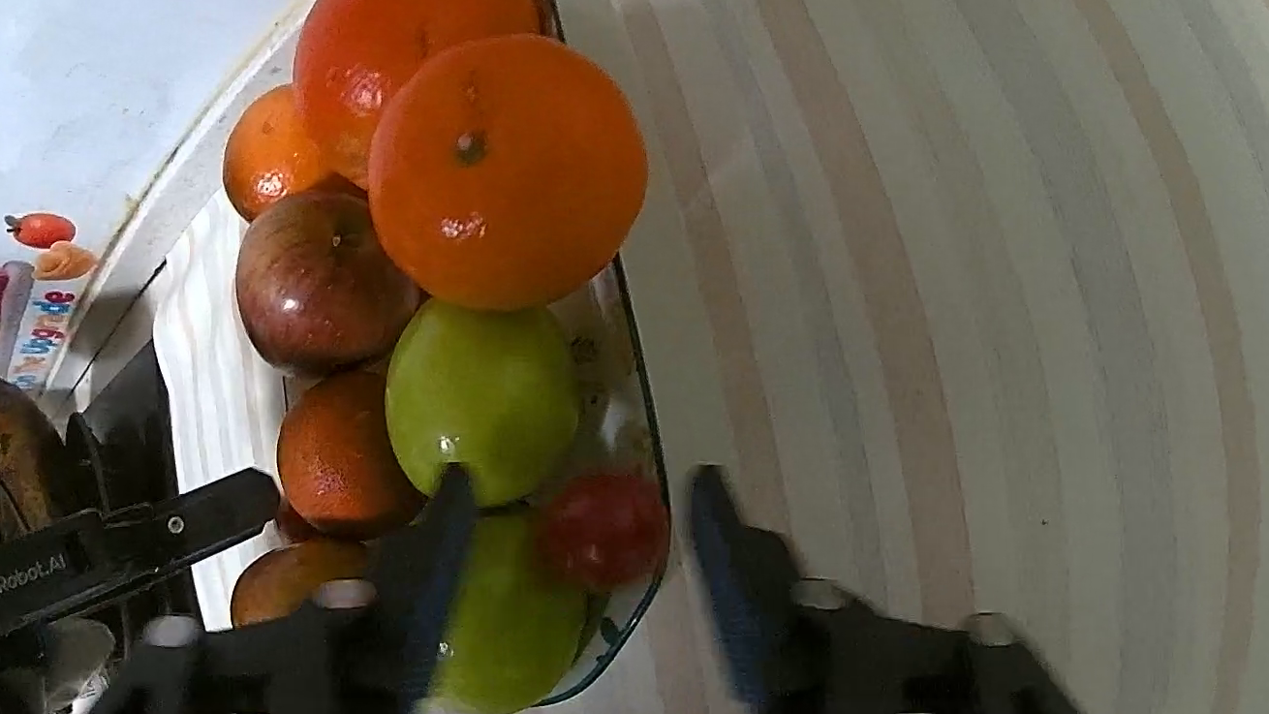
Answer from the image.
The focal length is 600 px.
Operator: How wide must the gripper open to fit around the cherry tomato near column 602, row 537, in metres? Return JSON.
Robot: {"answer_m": 0.031}
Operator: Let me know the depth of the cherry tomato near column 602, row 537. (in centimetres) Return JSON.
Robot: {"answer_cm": 12.4}
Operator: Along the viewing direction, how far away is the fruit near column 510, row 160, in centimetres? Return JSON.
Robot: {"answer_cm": 10.9}
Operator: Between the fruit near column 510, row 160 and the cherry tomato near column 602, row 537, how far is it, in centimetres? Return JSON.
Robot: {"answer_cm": 8.0}
